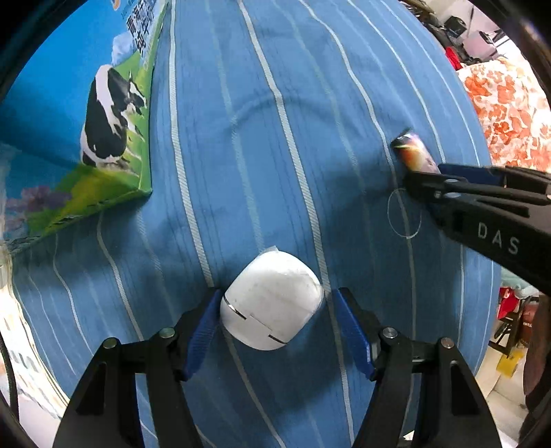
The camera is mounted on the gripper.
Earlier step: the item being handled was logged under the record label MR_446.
<question>So how far away from us is the blue striped cloth at (276, 138) in this picture? No need to be exact.</question>
<answer>Approximately 11 centimetres.</answer>
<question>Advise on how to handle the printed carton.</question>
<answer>Grip it gently by its sides so that it doesn't get crushed.</answer>
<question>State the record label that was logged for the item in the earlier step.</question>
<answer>The item was logged under the record label MR_446.</answer>
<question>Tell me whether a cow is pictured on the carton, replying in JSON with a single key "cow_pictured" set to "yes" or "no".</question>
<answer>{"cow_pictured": "yes"}</answer>
<question>How much distance separates the camera from the white rounded case at (272, 300)? No need to be exact.</question>
<answer>The depth is 10 centimetres.</answer>
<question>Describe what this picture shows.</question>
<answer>Black gripper fingers are positioned around a small white rounded object on a striped fabric surface, with a colourful printed carton at the upper left and another black robotic part at the right.</answer>
